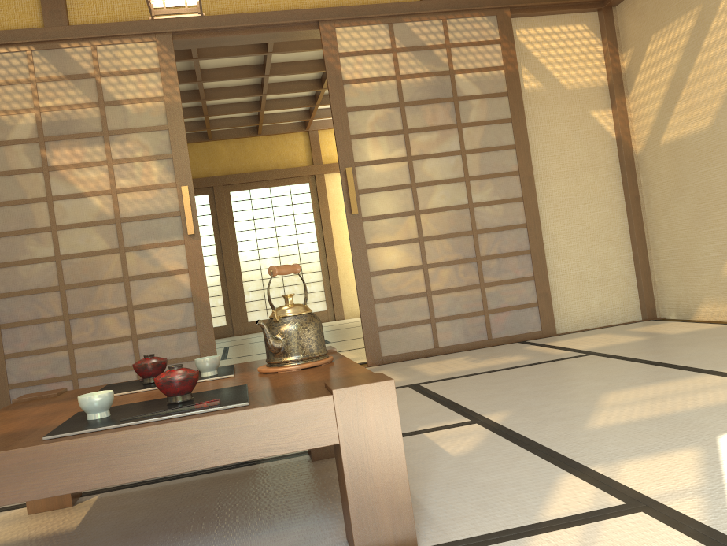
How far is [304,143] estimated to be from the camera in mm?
10556

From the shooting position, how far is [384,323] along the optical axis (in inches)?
179

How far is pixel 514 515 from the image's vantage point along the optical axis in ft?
5.03

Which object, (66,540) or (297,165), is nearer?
(66,540)

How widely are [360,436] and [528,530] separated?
401mm

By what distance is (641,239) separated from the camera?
4927mm

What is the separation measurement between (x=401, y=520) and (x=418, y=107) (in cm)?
360

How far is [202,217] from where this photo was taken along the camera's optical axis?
10269 mm

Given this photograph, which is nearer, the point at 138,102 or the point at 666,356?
the point at 666,356

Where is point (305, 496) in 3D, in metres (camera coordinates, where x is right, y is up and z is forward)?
(-0.16, -0.61, 1.89)

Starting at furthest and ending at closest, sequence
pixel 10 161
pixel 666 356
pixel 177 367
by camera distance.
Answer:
pixel 10 161
pixel 666 356
pixel 177 367

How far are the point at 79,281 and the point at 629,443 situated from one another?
338 centimetres

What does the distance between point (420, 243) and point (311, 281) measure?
6040mm

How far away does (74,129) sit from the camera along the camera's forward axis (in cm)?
425

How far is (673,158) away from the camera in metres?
4.56

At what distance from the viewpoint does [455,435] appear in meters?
2.34

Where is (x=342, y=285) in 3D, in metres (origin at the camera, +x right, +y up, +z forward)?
(-0.32, -0.19, 10.59)

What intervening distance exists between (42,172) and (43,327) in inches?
36.8

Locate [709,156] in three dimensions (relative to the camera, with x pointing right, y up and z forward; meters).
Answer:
(2.09, 0.70, 4.22)

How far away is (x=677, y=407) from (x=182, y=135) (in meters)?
3.26

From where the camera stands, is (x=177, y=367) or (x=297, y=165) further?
(x=297, y=165)

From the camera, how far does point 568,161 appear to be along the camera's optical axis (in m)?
4.92

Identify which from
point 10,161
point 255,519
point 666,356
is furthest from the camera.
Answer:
point 10,161
